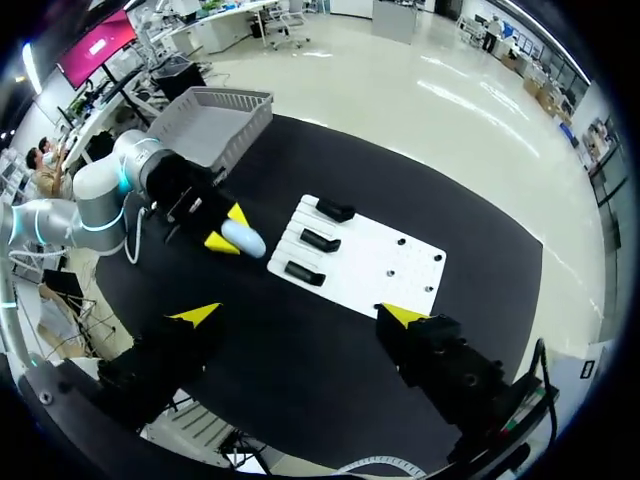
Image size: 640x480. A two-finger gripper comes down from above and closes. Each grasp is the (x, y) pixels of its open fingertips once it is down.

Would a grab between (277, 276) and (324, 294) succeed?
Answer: No

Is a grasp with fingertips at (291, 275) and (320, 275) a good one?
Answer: No

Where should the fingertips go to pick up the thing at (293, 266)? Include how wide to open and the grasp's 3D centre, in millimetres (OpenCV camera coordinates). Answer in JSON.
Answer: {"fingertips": [[300, 287], [311, 264]], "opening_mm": 42, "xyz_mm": [-3, 69, 341]}

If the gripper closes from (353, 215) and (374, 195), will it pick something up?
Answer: No

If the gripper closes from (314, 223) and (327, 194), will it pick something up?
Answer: Yes

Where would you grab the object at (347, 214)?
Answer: [[329, 225], [341, 203]]

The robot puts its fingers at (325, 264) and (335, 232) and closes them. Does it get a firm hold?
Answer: Yes

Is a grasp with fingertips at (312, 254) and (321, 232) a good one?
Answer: Yes

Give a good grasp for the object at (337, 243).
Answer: [[315, 255], [325, 233]]

